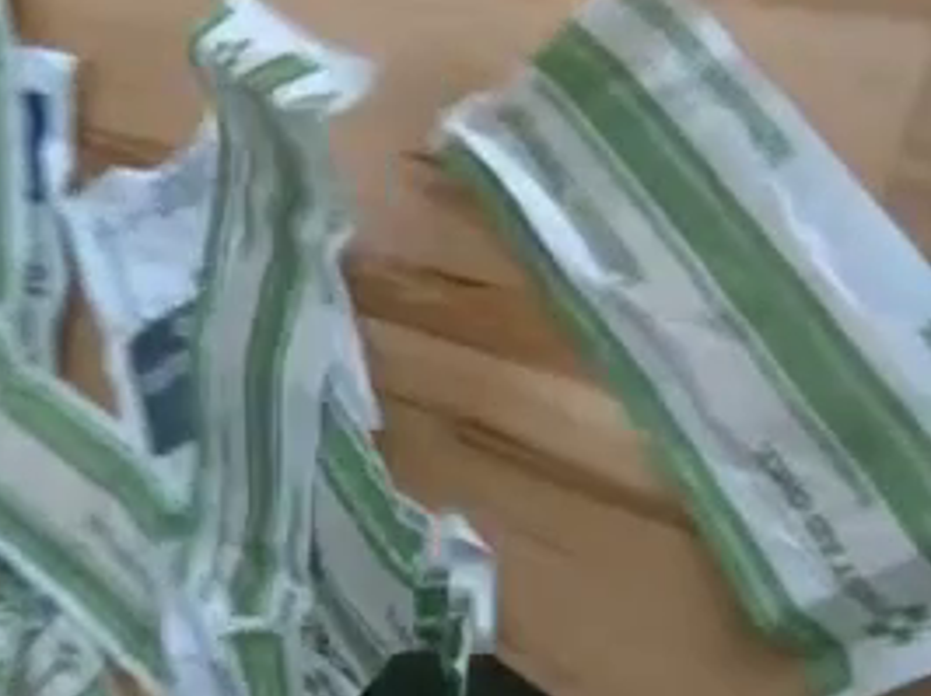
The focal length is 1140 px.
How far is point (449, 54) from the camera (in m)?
0.145
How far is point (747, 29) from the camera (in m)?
0.122
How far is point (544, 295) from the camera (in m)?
0.137
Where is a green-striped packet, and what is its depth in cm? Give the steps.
Position in the image: (925, 522)
Opposite edges: (651, 443), (918, 256)
Span in the image = sqrt((918 - 651)^2 + (443 - 256)^2) = 326 px
Physical span: about 3.3 cm
Distance = focal length * physical span / span in the image = 1140 * 3.3 / 326 = 11.5 cm
